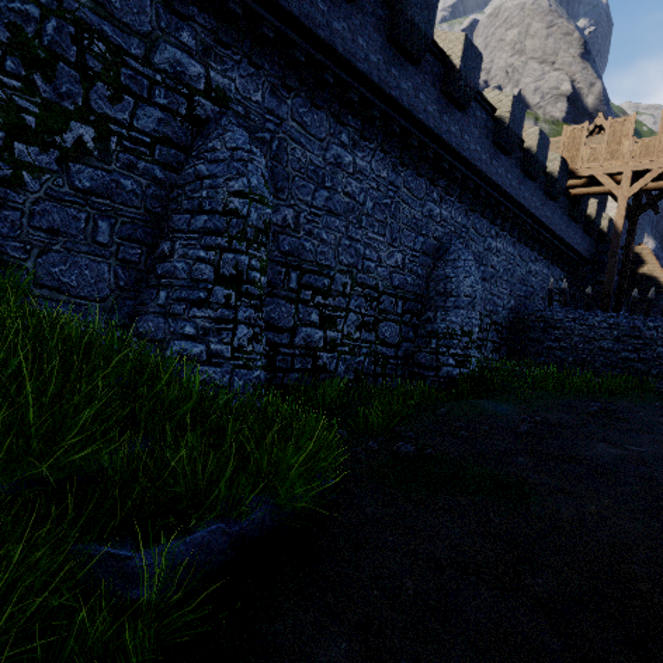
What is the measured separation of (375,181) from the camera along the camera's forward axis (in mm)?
13663

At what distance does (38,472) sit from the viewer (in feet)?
10.0

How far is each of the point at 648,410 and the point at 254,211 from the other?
12851 millimetres

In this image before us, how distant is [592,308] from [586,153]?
10286mm

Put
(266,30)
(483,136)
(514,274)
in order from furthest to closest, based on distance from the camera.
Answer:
(514,274), (483,136), (266,30)

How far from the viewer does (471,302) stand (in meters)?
16.4

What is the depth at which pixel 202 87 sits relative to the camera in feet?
30.1

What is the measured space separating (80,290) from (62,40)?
416cm

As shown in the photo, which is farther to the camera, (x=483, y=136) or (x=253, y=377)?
(x=483, y=136)

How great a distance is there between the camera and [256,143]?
942 cm

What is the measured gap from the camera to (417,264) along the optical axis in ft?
52.3

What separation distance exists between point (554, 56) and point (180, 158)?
96.0 metres

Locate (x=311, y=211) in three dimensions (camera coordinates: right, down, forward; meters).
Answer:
(-0.58, -3.18, 11.88)

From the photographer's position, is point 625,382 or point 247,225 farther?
point 625,382

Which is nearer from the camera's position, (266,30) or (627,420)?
(266,30)

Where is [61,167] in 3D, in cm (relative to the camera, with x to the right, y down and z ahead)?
(-466, -281, 746)

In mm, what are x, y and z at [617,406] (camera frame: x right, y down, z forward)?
(8567, 2264, 14068)

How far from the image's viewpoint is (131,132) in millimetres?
8244

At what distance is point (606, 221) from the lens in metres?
29.3

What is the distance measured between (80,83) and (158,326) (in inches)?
173

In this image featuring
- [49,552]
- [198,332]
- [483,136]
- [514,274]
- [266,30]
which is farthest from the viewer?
[514,274]

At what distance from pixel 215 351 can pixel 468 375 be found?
10.3m

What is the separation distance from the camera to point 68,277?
306 inches
